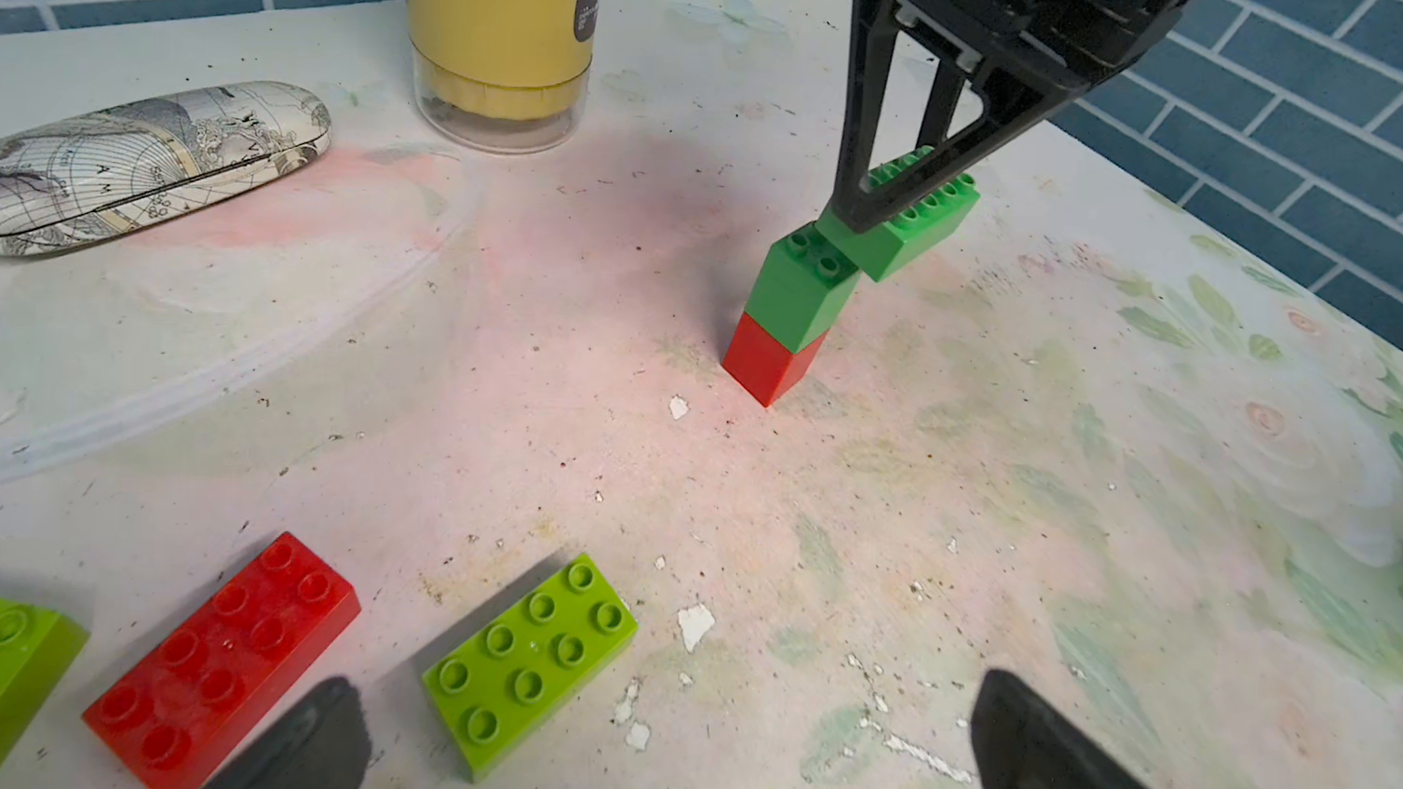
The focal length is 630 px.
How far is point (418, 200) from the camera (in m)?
0.349
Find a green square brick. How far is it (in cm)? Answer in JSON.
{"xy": [805, 284], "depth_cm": 26.0}
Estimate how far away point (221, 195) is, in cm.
30.9
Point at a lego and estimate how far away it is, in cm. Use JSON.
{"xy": [172, 718], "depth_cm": 17.7}
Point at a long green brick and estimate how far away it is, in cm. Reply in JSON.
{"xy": [501, 684], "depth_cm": 19.7}
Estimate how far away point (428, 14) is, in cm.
34.0
